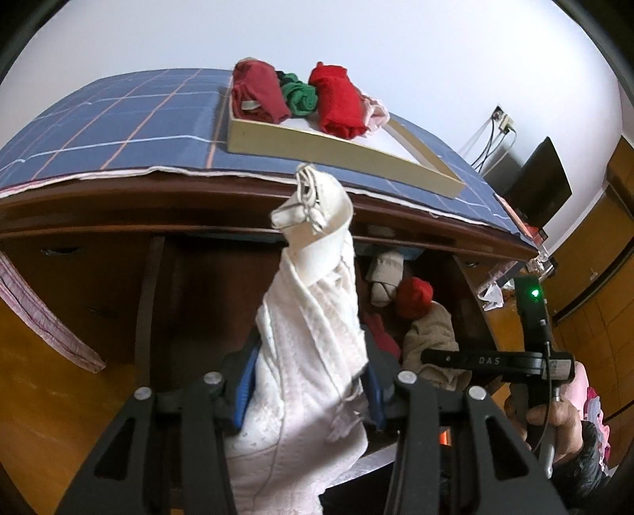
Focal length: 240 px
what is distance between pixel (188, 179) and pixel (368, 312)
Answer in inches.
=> Measured in 3D, the distance from pixel (188, 179) to pixel (368, 312) is 10.8 inches.
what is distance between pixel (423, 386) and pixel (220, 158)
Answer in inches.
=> Measured in 3D, the distance from pixel (423, 386) to pixel (220, 158) is 7.8 inches.
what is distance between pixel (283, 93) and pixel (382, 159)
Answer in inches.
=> Measured in 3D, the distance from pixel (283, 93) to pixel (382, 159) is 6.2 inches.
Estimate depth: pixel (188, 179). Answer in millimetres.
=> From the lens, pixel (188, 179) is about 152 millimetres away.
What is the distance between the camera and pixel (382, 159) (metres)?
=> The distance from the camera to pixel (382, 159) is 0.221 metres.
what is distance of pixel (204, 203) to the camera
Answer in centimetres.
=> The z-distance from the camera to pixel (204, 203) is 16.0 centimetres.
